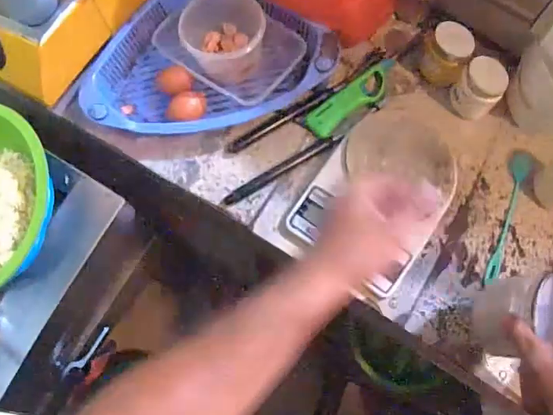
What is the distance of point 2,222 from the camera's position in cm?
51.9

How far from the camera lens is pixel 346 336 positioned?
85.2 cm

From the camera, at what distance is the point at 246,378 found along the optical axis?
1.131ft

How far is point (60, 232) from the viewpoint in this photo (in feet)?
1.896

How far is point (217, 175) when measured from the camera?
1.938ft

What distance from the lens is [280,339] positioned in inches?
13.81

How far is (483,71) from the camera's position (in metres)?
0.623
